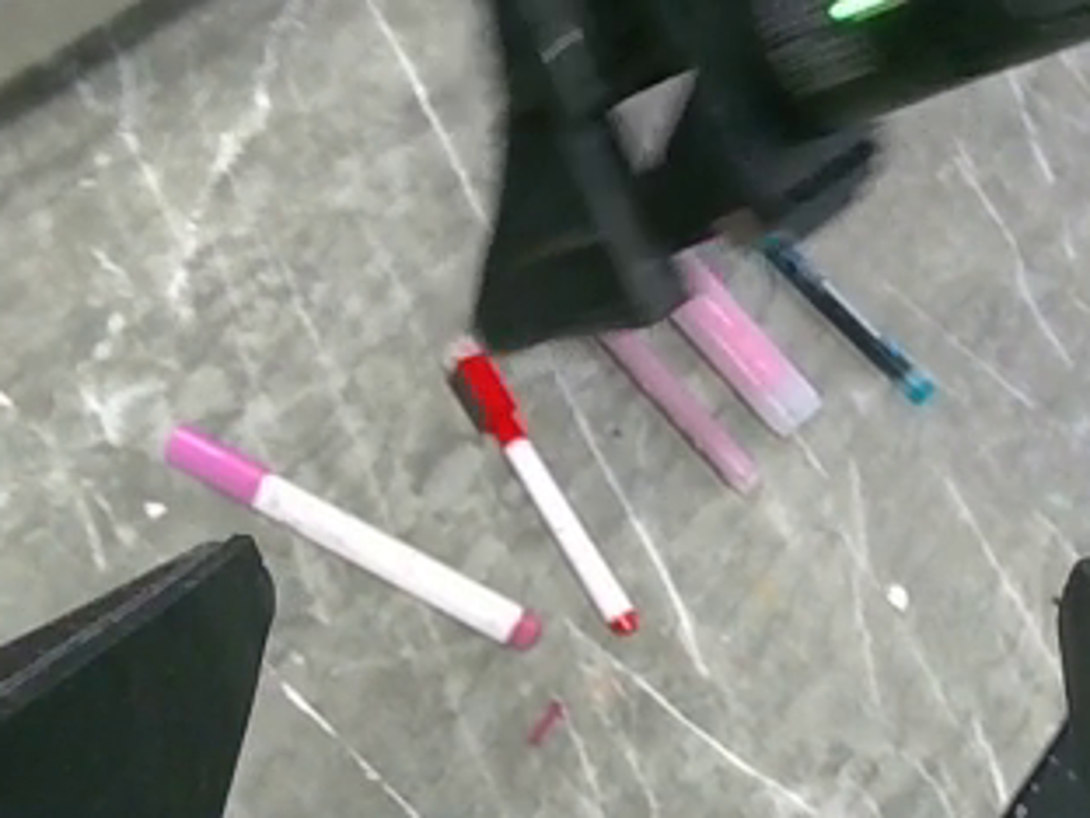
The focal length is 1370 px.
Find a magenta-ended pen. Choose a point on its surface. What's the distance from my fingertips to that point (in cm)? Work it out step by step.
Where the fingertips would meet: at (664, 584), depth ~ 14.9 cm
Magenta-ended pen: at (200, 456), depth ~ 40.5 cm
Ahead = object depth - fingertip depth = 40.5 - 14.9 = 25.6 cm
Right of the fingertips ~ -14.8 cm
Down from the fingertips ~ -0.7 cm
Distance = sqrt(ahead**2 + right**2 + down**2) = sqrt(25.6**2 + (-14.8)**2 + (-0.7)**2) = 29.6 cm
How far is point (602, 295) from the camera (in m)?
0.342
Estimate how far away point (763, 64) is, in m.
0.319
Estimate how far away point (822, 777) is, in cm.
43.6
